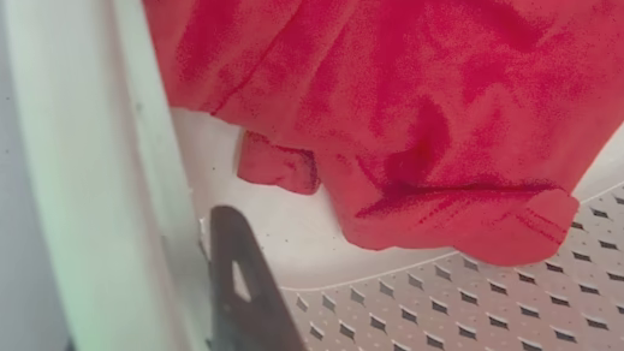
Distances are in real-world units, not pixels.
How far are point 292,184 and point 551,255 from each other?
0.124 meters

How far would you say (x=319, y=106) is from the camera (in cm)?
22.1

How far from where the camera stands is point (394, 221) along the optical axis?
25.6 centimetres

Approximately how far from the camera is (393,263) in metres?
0.285

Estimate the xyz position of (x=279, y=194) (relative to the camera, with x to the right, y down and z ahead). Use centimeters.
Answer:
(-1.4, 0.8, 26.0)

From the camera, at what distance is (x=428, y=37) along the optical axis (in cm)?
22.0

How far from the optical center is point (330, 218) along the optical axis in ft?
0.889

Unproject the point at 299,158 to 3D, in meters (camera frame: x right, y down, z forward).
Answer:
(-0.006, -0.007, 0.252)

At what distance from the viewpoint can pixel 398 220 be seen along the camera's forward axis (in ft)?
0.838

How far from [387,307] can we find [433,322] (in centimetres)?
2.0

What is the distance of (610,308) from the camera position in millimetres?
265

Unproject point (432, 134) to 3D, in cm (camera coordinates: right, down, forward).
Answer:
(4.5, -1.6, 23.9)

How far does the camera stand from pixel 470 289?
27.8 centimetres

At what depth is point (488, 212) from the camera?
0.859 ft
